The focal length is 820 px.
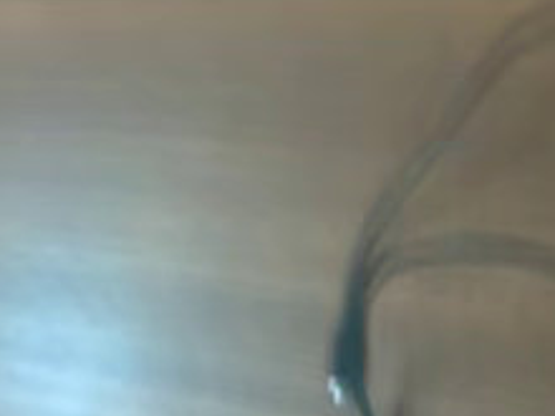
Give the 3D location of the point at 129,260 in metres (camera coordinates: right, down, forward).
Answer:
(-0.075, 0.027, 0.420)

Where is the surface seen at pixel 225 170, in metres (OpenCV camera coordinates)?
(-0.027, -0.020, 0.423)

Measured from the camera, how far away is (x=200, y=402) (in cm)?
37.8

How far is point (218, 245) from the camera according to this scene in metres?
0.41

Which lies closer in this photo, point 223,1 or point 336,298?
point 336,298

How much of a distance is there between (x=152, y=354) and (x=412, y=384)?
4.94 inches

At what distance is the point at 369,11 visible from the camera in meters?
0.43

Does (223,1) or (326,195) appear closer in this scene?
(326,195)

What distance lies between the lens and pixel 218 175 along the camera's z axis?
42.3 centimetres

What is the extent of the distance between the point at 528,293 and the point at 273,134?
0.15m

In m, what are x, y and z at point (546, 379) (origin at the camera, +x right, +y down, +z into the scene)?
(0.109, 0.070, 0.334)

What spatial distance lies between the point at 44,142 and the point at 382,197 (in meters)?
0.20

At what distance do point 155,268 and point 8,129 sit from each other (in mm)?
142

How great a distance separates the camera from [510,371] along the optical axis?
340mm

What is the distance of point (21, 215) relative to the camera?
454 mm

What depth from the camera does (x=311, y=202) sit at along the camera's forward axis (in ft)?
1.31

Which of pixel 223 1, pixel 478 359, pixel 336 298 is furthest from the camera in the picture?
pixel 223 1

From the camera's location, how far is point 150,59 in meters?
0.47

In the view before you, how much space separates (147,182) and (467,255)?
0.567ft

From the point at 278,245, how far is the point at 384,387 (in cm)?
8.6

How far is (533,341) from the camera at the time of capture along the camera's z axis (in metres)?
0.34

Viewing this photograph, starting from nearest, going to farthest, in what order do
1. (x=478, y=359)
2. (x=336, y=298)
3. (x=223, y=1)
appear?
(x=478, y=359), (x=336, y=298), (x=223, y=1)

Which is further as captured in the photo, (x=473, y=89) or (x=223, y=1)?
(x=223, y=1)
